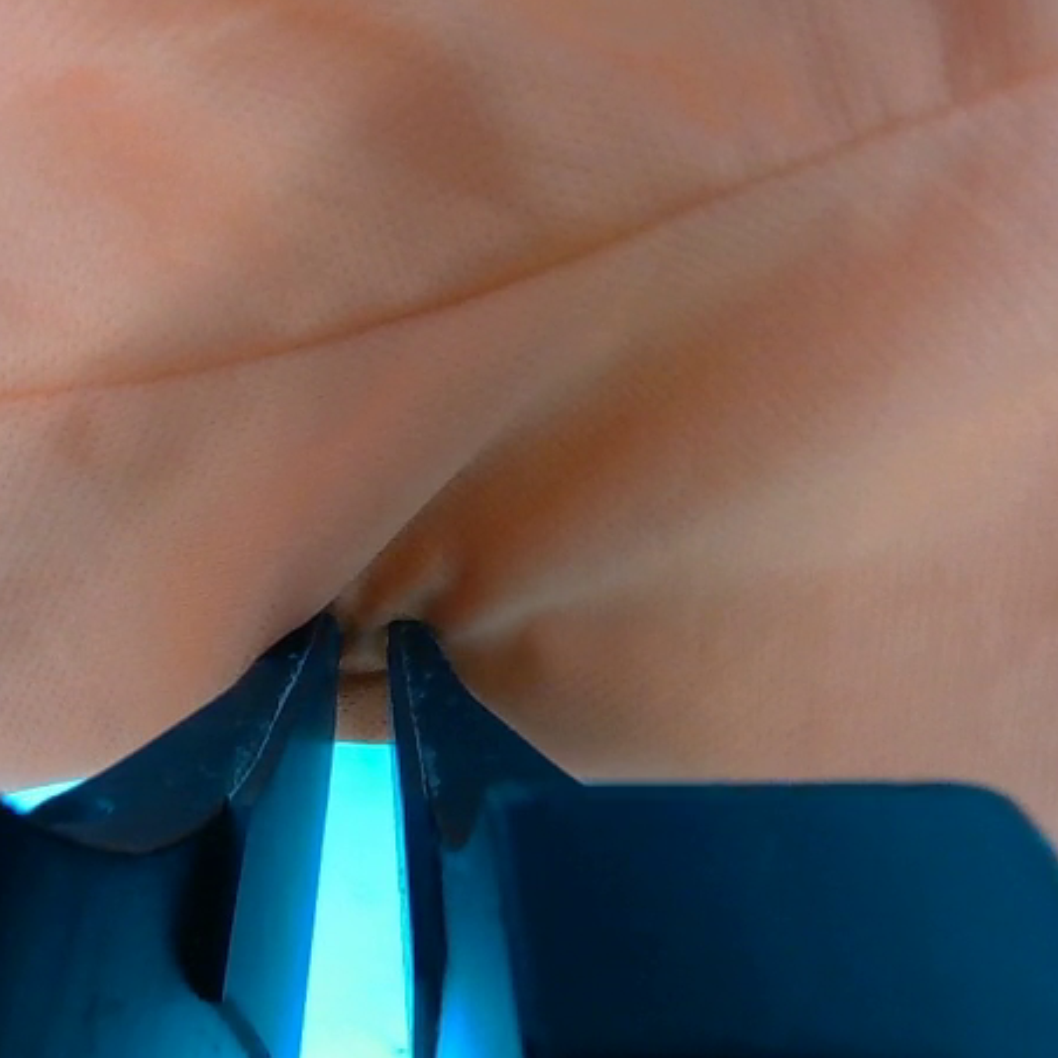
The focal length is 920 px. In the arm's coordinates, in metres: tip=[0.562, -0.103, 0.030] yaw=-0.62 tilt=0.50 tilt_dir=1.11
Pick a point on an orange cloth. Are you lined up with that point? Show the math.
Orange cloth: at (663, 326)
Where the gripper would land: (362, 634)
Gap right in the picture ≈ 0.042 m
Gap up in the picture ≈ 0.052 m
Picture right, in the arm's axes = (cos(yaw), sin(yaw)) = (cos(-0.62), sin(-0.62)) = (0.814, -0.581)
Picture up, in the arm's axes = (-sin(yaw), cos(yaw)) = (0.581, 0.814)
Move = gap right × picture right + gap up × picture up = 0.042 × (0.814, -0.581) + 0.052 × (0.581, 0.814) = (0.064, 0.018) m
New position = tip + move = (0.562, -0.103) + (0.064, 0.018) = (0.626, -0.085) m
Length of the move = √(0.064² + 0.018²) = 0.066 m
Lined up (within 0.02 m)? 0.066 ≥ 0.02, so no
